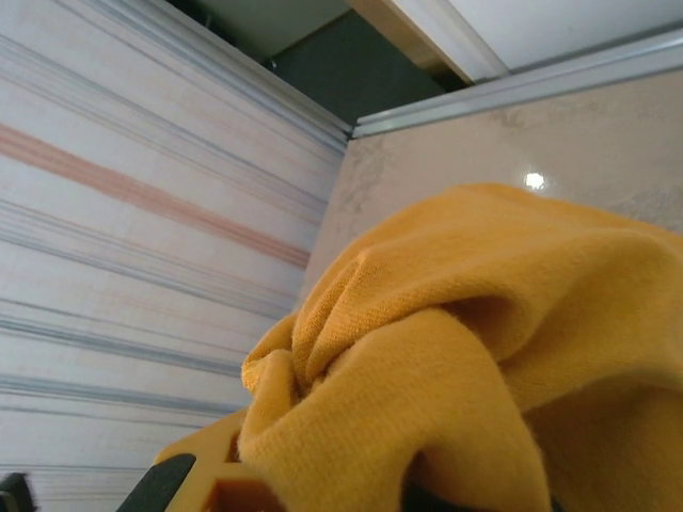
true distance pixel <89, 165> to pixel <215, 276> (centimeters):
25
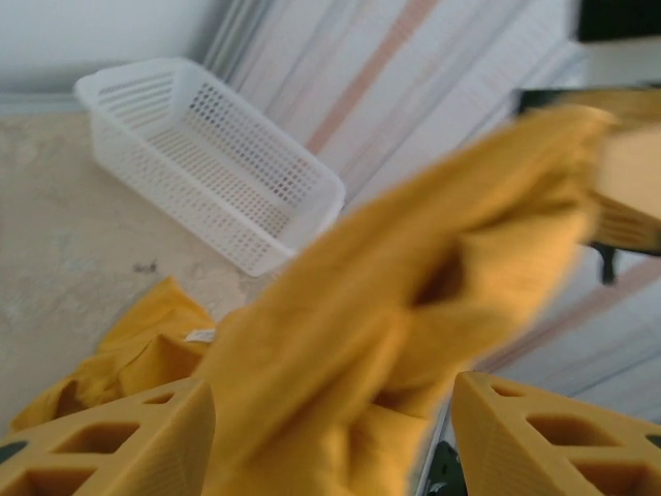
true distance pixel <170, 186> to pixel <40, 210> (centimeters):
14
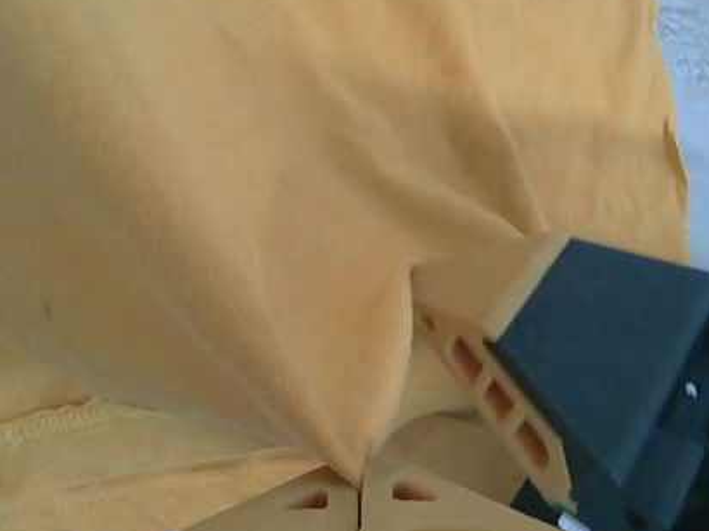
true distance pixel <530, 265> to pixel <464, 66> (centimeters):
17
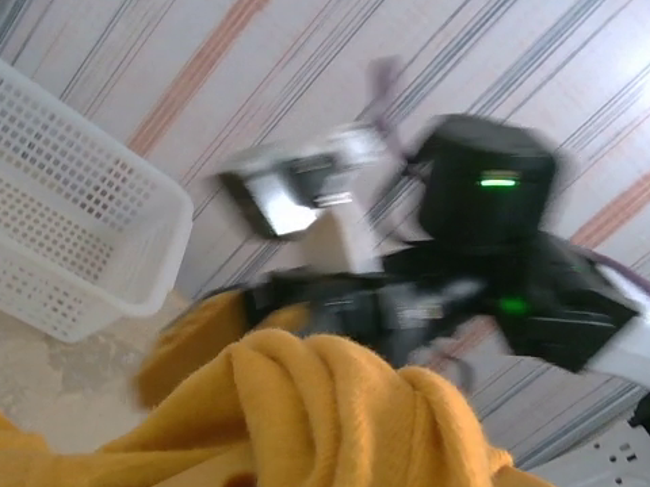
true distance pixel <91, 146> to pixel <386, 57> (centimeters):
38
